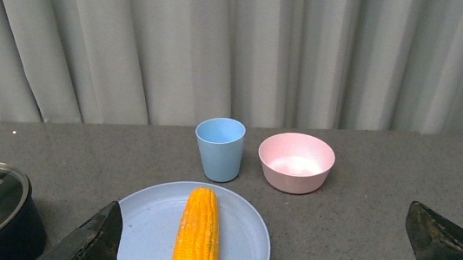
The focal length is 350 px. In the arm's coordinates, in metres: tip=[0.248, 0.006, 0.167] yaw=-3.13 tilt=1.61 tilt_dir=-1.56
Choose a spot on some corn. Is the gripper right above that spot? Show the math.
Corn: at (195, 242)
Where the gripper would land: below the picture
Error right in the picture: about -0.053 m
Error up in the picture: about 0.206 m
Picture right, in the arm's axes = (cos(yaw), sin(yaw)) = (cos(-3.13), sin(-3.13)) = (-1.000, -0.012)
Picture up, in the arm's axes = (-sin(yaw), cos(yaw)) = (0.012, -1.000)
Move = error right * picture right + error up * picture up = -0.053 * (-1.000, -0.012) + 0.206 * (0.012, -1.000) = (0.055, -0.205) m
Target = tip + move = (0.248, 0.006) + (0.055, -0.205) = (0.303, -0.199) m
Length of the move = sqrt(0.055^2 + (-0.205)^2) = 0.212 m
Lined up (within 0.02 m)? 0.212 >= 0.02, so no
